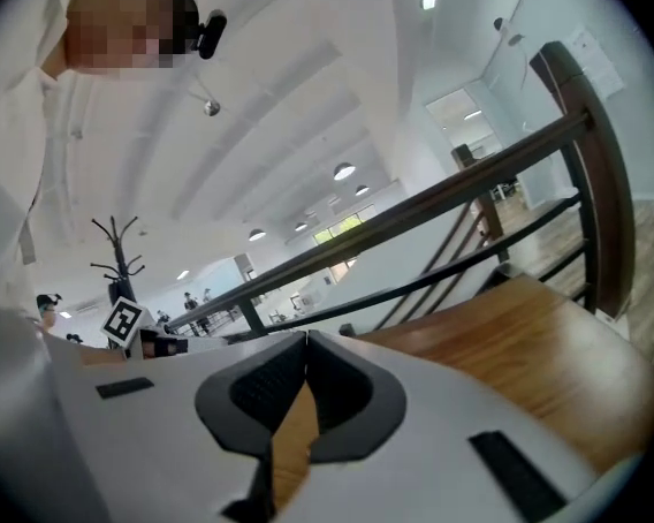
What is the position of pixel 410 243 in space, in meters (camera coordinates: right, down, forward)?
(0.949, -0.192, 1.897)

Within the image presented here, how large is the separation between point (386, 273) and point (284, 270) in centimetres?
167.1

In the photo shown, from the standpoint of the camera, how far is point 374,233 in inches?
20.40

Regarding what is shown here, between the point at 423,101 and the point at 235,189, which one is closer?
the point at 423,101

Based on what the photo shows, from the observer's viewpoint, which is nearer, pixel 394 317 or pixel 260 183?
pixel 394 317

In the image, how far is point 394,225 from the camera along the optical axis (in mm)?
495

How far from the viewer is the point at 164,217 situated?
3617 millimetres

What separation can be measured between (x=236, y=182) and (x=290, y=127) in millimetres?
2110

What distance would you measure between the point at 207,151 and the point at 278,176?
2.323 metres

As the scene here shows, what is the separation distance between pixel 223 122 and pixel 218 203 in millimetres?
2815

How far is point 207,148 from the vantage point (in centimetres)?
257.2

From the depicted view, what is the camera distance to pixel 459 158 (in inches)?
53.95

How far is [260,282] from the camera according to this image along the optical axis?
0.716 m

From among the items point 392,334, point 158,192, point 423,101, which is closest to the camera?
point 392,334

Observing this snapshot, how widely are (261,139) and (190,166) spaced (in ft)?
5.498

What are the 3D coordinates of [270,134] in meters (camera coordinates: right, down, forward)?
(-1.191, -2.747, 3.080)

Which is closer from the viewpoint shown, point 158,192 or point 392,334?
point 392,334

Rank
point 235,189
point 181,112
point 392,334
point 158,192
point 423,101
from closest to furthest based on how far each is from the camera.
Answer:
1. point 392,334
2. point 181,112
3. point 423,101
4. point 158,192
5. point 235,189

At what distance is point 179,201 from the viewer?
11.396 ft

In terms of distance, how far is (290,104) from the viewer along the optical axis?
2565mm

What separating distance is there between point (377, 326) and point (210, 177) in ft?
15.391

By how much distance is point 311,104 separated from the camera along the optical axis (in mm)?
2756

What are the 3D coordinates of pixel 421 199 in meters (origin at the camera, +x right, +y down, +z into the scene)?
(0.271, -0.169, 0.449)
